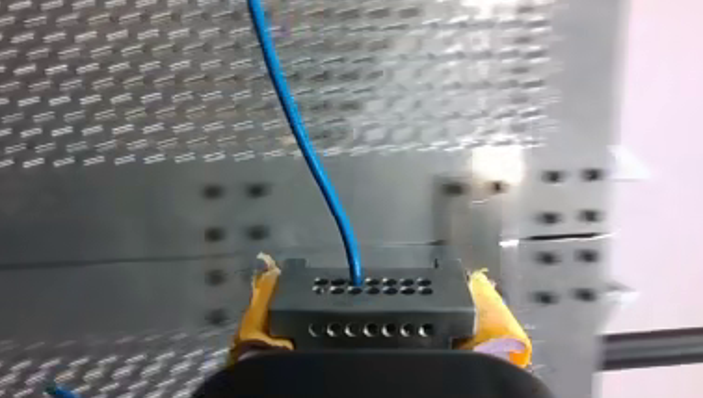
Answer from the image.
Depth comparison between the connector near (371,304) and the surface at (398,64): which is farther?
It's the surface at (398,64).
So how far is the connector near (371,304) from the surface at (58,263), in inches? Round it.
About 14 inches apart.
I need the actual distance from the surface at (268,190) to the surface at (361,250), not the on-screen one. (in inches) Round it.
About 3 inches.
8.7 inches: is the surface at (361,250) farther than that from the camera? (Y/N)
Y
